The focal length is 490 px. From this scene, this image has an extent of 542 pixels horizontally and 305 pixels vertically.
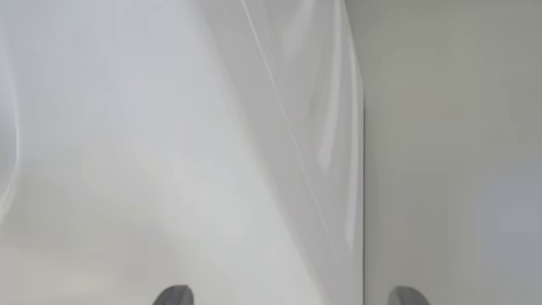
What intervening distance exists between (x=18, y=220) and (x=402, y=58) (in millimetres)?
574

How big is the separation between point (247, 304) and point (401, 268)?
0.20 meters

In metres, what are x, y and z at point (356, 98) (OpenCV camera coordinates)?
(0.098, -0.061, 0.588)

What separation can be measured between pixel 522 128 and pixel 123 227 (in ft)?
1.48

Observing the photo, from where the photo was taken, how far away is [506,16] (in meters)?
0.72

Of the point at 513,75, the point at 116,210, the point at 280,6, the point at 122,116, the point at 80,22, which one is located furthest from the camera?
the point at 513,75

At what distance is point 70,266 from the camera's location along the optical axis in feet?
1.03

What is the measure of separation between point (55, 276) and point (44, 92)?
6.18 inches

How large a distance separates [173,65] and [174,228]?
0.11 meters

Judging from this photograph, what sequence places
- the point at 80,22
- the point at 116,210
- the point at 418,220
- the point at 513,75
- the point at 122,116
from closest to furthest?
1. the point at 80,22
2. the point at 122,116
3. the point at 116,210
4. the point at 418,220
5. the point at 513,75

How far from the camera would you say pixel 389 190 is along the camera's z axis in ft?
1.79

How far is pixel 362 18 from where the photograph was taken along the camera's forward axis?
84.6 cm

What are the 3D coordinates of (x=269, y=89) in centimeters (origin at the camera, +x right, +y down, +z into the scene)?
(-0.1, -3.2, 26.1)

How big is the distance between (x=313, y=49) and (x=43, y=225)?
226mm

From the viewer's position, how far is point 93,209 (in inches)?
10.75

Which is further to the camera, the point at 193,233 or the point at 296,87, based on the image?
the point at 296,87

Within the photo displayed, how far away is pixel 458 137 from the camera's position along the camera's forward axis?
0.57 m

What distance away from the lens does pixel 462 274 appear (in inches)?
17.36

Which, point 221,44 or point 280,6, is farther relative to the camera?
point 280,6

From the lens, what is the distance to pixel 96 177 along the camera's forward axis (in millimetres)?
253

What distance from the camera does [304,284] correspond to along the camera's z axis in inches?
11.84

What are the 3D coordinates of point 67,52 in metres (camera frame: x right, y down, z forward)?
(-0.081, -0.039, 0.205)

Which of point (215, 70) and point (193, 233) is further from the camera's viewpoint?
point (193, 233)
